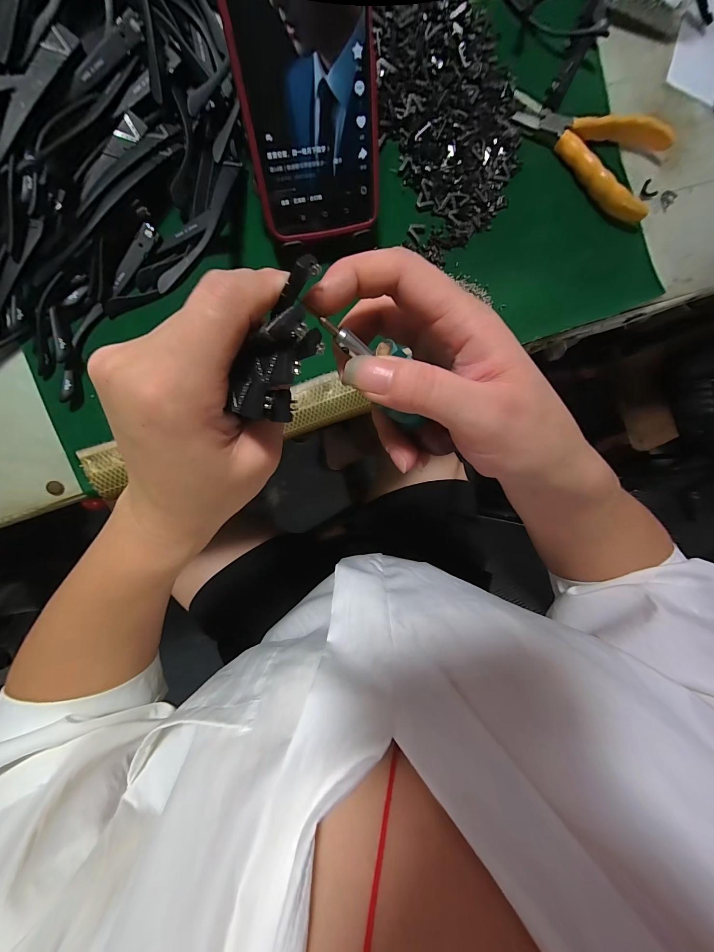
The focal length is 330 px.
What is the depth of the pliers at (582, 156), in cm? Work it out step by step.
Opposite edges: (513, 91), (668, 149)
Real size parallel to the image plane ~ 14.1 cm
Size in the image = sqrt((668 - 513)**2 + (149 - 91)**2) = 165 px
Distance = focal length * real size / size in the image = 330 * 14.1 / 165 = 28.2 cm
